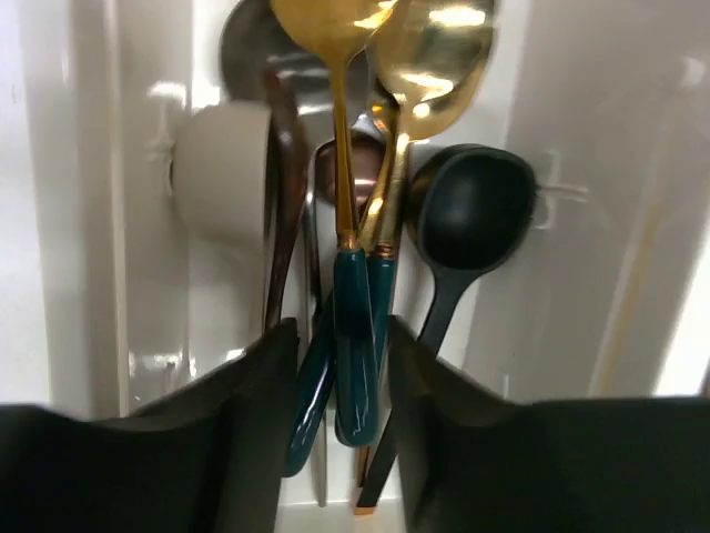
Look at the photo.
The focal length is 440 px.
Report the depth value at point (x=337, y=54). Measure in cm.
11.9cm.
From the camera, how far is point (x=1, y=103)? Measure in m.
Roughly 0.065m from the viewpoint.
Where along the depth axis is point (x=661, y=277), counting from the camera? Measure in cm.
The camera is 11.1cm from point (x=661, y=277).
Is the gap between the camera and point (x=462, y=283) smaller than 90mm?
no
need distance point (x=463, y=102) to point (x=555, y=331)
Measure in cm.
About 8.4cm, straight-line.
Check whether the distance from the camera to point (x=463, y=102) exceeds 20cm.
no
